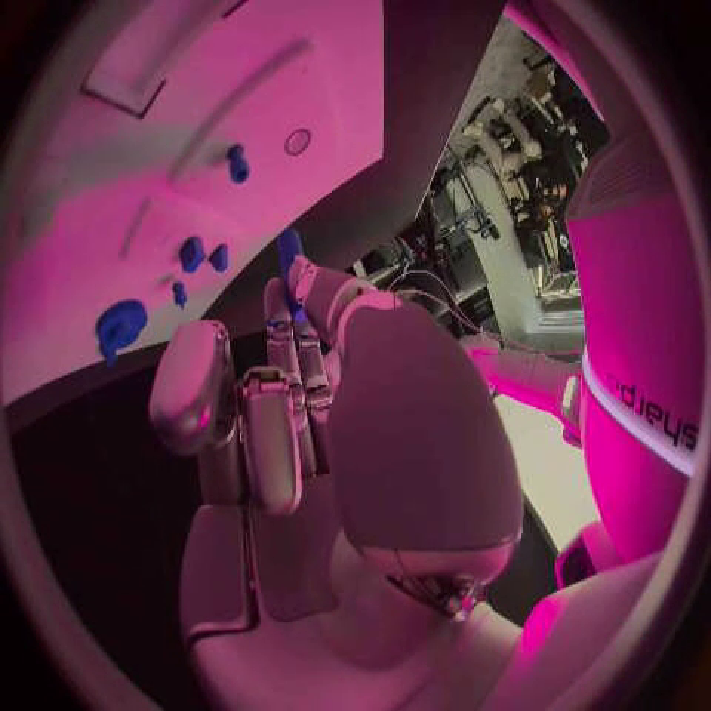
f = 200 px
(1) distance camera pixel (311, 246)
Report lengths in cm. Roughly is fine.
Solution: Estimated at 33cm.
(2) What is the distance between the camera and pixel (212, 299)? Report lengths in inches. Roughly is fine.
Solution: 10in, roughly.
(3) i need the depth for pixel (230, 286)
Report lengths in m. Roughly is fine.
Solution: Its depth is about 0.26m.
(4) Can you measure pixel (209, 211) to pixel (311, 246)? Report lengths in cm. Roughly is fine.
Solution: About 22cm.
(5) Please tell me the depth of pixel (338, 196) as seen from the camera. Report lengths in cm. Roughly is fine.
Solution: Close to 23cm.
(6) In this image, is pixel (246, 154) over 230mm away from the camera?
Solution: nope
